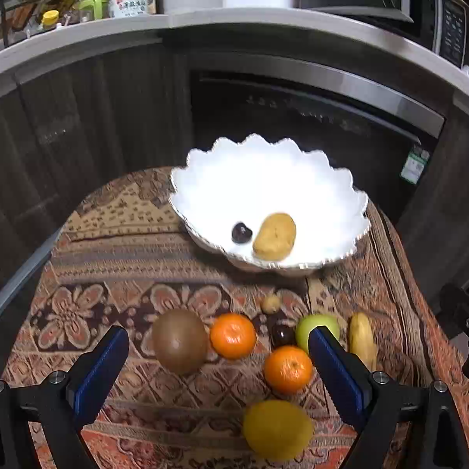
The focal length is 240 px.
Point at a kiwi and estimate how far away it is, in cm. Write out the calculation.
Pixel: (179, 334)
Endpoints: (154, 350), (206, 332)
Apparent size = √((206 − 154)² + (350 − 332)²) = 55 px
True size ≈ 5.1 cm
Distance = focal length × true size / apparent size = 240 × 5.1 / 55 = 22.3 cm
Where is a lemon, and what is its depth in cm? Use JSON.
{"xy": [278, 429], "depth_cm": 15.0}
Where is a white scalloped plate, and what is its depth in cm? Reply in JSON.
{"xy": [252, 179], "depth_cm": 39.4}
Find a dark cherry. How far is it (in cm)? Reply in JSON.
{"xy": [282, 334], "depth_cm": 23.0}
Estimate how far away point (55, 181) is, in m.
0.372
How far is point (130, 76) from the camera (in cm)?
38.2
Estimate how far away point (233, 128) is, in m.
0.543
